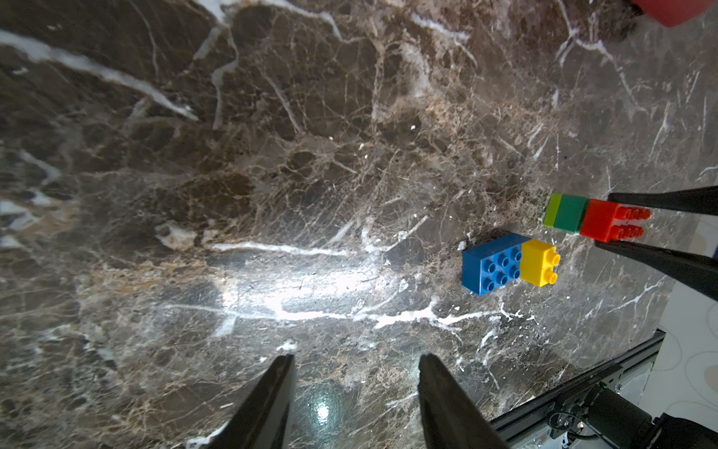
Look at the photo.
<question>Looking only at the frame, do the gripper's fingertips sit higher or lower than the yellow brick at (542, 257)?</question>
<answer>Lower.</answer>
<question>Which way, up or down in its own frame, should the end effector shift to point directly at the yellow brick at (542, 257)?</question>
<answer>Down.</answer>
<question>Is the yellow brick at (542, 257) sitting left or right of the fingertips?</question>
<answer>Right.</answer>
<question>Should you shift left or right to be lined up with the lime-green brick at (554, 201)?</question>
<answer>Right.</answer>
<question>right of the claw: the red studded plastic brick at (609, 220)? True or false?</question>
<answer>True.</answer>
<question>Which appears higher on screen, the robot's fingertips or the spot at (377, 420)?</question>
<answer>The robot's fingertips.</answer>
